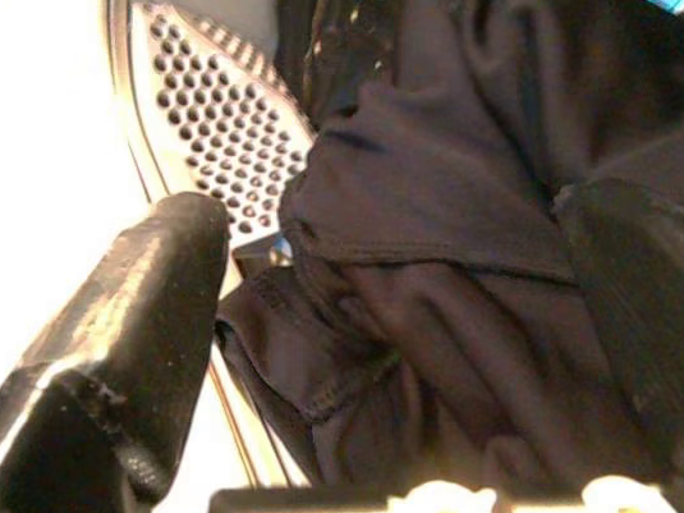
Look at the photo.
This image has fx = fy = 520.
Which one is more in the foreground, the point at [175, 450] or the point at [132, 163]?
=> the point at [175, 450]
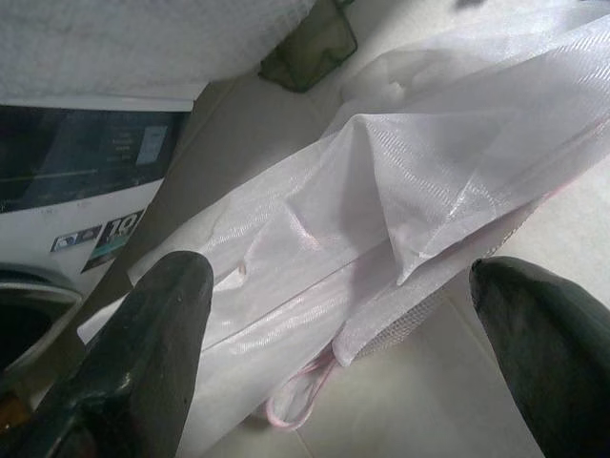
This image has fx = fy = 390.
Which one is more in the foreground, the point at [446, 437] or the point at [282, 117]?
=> the point at [446, 437]
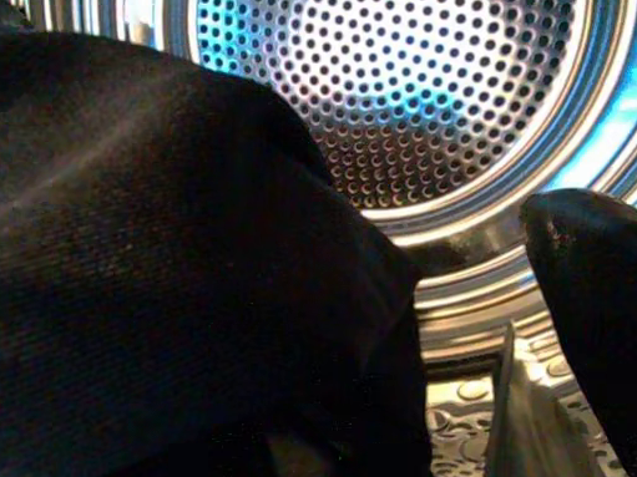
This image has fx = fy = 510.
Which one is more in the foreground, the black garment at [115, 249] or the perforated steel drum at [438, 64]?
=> the black garment
